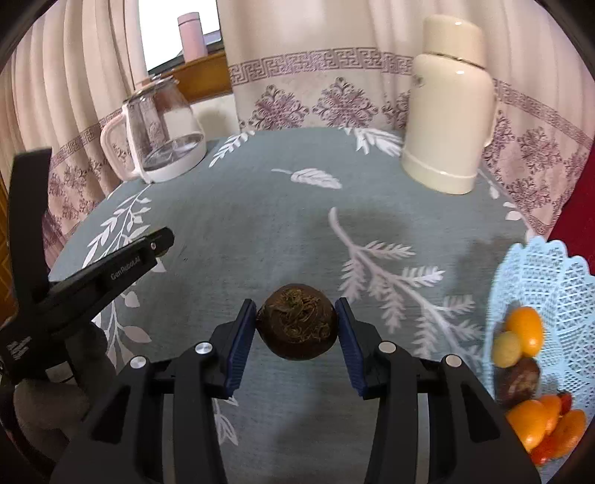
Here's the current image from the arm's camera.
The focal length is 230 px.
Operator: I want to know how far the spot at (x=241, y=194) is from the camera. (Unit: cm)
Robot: 28.9 centimetres
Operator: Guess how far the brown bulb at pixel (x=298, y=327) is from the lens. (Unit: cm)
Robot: 10.1 centimetres
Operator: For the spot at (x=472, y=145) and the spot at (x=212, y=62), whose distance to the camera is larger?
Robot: The spot at (x=212, y=62)
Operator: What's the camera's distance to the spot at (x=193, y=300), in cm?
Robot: 18.7 centimetres
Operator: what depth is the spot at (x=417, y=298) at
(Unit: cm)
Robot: 16.3 centimetres
